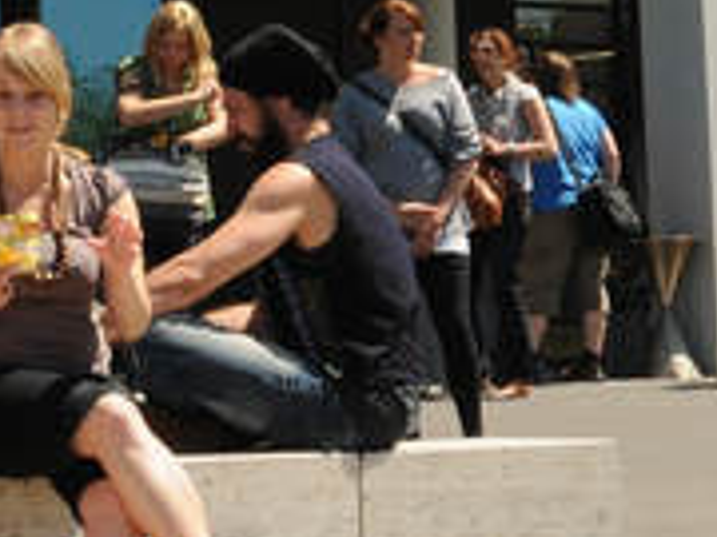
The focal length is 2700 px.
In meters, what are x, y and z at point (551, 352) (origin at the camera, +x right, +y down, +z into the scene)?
(1.04, 0.46, 15.19)

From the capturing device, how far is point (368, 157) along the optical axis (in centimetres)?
983

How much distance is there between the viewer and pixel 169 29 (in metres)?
7.69

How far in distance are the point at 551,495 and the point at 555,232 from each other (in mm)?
7379

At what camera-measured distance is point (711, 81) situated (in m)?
13.3

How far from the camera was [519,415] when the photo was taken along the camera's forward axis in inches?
420

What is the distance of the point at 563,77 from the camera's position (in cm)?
1279

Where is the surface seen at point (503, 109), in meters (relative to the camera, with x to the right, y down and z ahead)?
(0.62, -0.70, 11.98)

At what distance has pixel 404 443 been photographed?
5313mm

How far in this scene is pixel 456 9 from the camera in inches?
591

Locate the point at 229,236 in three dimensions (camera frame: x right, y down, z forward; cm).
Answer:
(-25, -6, 507)

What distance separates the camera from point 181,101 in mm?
6987

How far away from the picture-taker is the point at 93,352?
4756 mm
